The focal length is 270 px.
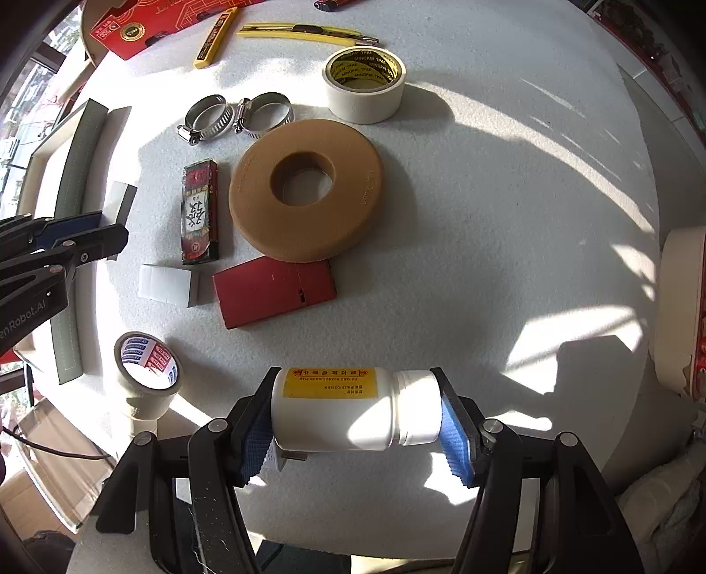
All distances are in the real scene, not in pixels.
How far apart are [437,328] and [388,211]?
83 millimetres

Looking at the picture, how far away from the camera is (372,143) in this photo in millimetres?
163

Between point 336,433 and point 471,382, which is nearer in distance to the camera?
point 336,433

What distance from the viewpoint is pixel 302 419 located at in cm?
8.8

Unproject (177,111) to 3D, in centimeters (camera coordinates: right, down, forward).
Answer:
(-15.9, -16.6, 15.8)

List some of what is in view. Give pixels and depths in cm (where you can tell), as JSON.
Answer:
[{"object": "tan ring", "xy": [304, 190]}, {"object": "white bottle", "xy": [348, 408], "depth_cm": 8.9}, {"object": "white table", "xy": [507, 185], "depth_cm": 16.7}, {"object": "masking tape", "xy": [364, 84], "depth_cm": 15.4}]

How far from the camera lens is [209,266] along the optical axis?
0.17m

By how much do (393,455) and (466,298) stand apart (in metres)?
0.12

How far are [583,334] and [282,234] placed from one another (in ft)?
0.82

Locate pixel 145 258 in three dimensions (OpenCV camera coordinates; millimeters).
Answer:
(-170, -33, 169)

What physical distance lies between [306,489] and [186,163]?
10.78 inches

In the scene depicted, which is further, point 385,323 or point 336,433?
point 385,323

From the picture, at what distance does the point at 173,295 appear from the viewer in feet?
0.54

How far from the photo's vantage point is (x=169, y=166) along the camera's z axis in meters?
0.16

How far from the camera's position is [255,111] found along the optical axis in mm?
156

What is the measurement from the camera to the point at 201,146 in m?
0.16

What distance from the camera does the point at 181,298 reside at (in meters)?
0.16
